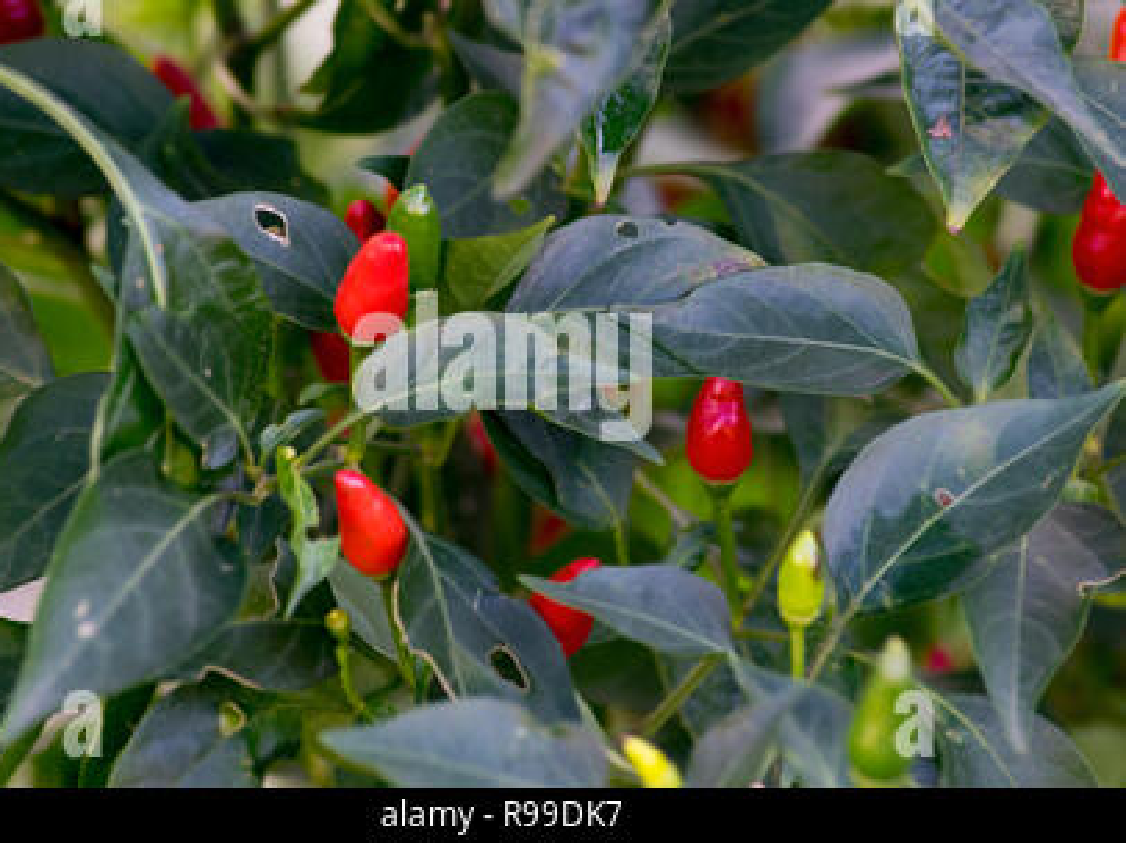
1. Planning a pinch grasp on the red chili pepper seen at (x=370, y=525): how wide is it (millimeters)?
12 millimetres
2. Length of the small unripe pepper seen at (x=880, y=719) (millimeters)?
24 millimetres
3. Work out how far the green leaf seen at (x=126, y=592) is from the camera's viewpoint. Report lengths in millimeters.
360 millimetres
